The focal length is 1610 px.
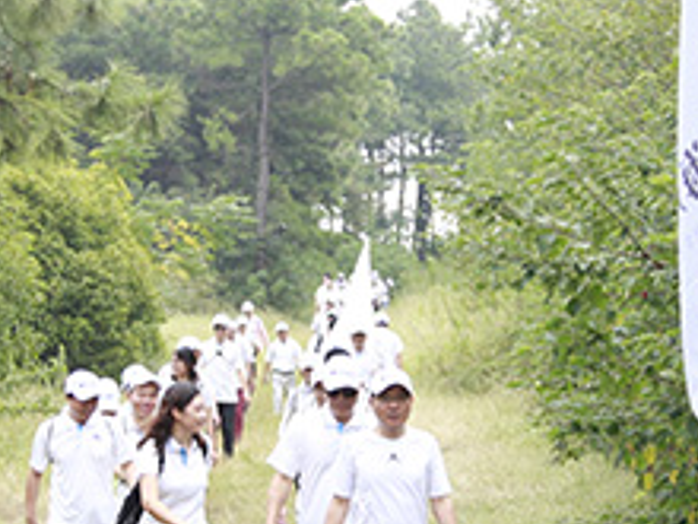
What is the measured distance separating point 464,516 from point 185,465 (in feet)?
27.5

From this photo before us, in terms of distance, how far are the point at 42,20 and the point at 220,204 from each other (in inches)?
1760

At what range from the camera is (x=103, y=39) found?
7500 centimetres

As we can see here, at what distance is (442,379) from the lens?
33.1 m

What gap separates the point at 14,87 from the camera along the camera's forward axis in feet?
46.0

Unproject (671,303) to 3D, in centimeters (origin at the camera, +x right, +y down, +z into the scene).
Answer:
(183, 23, 914)

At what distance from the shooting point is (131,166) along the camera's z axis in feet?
155

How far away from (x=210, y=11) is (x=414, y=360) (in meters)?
37.8

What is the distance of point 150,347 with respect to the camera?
98.3 ft

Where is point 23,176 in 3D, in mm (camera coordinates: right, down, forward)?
(-5518, -1455, 27320)

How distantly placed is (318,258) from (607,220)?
60.6 metres

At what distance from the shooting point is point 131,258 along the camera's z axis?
29.0 m

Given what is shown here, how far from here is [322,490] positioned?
920 cm

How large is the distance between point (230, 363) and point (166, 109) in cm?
469

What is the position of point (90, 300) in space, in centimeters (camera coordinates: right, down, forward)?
(-451, 66, 2809)

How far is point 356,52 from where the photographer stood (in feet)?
234

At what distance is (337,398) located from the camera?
30.6ft

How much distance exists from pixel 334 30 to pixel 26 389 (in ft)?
161
